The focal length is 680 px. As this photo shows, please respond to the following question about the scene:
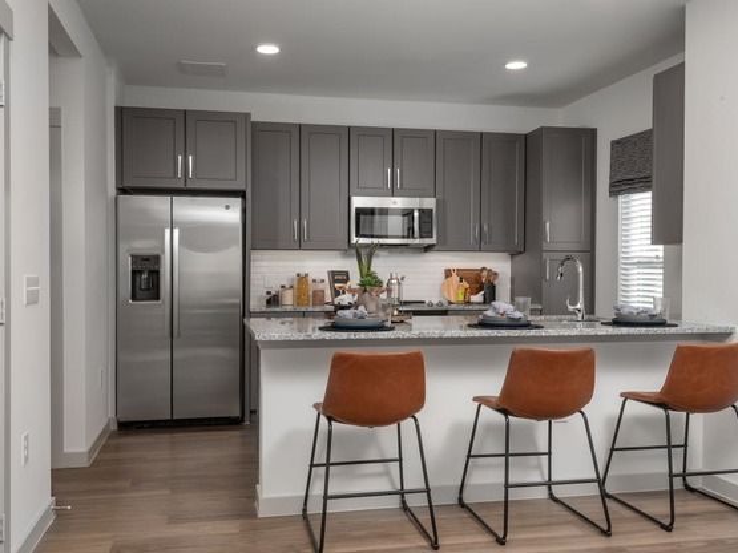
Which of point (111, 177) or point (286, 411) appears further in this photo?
point (111, 177)

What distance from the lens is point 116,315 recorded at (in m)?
5.20

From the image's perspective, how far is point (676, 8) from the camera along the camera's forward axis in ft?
13.0

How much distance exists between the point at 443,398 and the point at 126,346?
276cm

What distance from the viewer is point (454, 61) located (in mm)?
4973

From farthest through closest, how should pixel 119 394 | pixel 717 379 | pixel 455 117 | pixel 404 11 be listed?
1. pixel 455 117
2. pixel 119 394
3. pixel 404 11
4. pixel 717 379

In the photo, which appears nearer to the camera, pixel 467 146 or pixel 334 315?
pixel 334 315

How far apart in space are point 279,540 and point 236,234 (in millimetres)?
2786

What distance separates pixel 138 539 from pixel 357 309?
145 centimetres

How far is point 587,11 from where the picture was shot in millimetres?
4001

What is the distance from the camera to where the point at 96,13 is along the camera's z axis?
4.06m

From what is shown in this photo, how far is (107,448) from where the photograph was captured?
4.63 meters

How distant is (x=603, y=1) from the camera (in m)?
3.87

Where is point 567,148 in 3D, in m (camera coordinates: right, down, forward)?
(1.67, -1.08, 5.77)

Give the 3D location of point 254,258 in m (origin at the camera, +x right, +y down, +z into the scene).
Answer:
(-0.99, -0.16, 5.92)

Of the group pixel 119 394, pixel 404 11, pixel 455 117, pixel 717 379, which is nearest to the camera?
pixel 717 379

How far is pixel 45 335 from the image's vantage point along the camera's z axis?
3.22 m

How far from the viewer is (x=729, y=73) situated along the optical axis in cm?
363

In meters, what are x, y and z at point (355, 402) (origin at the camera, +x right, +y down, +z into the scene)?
(-0.06, 0.52, 2.85)

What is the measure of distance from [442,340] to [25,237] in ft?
6.52

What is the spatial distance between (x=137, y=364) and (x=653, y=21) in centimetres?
427

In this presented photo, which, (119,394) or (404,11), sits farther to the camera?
(119,394)

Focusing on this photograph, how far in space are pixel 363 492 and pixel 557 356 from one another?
3.85ft
